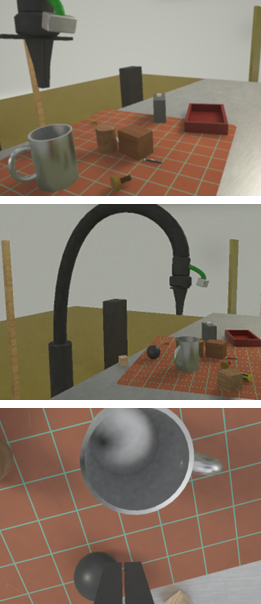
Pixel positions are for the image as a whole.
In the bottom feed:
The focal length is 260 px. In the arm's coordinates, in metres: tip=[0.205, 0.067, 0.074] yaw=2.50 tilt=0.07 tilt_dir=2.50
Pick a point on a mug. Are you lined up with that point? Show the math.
Mug: at (139, 458)
Going straight down, the gripper lands at: (109, 476)
Offset right in the picture ≈ 0.030 m
Offset up in the picture ≈ 0.018 m
Picture right, in the arm's axes = (cos(yaw), sin(yaw)) = (cos(2.50), sin(2.50)) = (-0.801, 0.598)
Picture up, in the arm's axes = (-sin(yaw), cos(yaw)) = (-0.598, -0.801)
Move = offset right × picture right + offset up × picture up = 0.030 × (-0.801, 0.598) + 0.018 × (-0.598, -0.801) = (-0.035, 0.004) m
New position = tip + move = (0.205, 0.067) + (-0.035, 0.004) = (0.170, 0.071) m
Length of the move = √((-0.035)² + 0.004²) = 0.035 m
Lined up (within 0.02 m)? 0.035 ≥ 0.02, so no
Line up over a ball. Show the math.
Ball: at (90, 573)
Going straight down, the gripper lands at: (109, 476)
Offset right in the picture ≈ -0.021 m
Offset up in the picture ≈ -0.082 m
Picture right, in the arm's axes = (cos(yaw), sin(yaw)) = (cos(2.50), sin(2.50)) = (-0.801, 0.598)
Picture up, in the arm's axes = (-sin(yaw), cos(yaw)) = (-0.598, -0.801)
Move = offset right × picture right + offset up × picture up = -0.021 × (-0.801, 0.598) + (-0.082) × (-0.598, -0.801) = (0.066, 0.053) m
New position = tip + move = (0.205, 0.067) + (0.066, 0.053) = (0.271, 0.120) m
Length of the move = √(0.066² + 0.053²) = 0.085 m
Lined up already (within 0.02 m)? 0.085 ≥ 0.02, so no
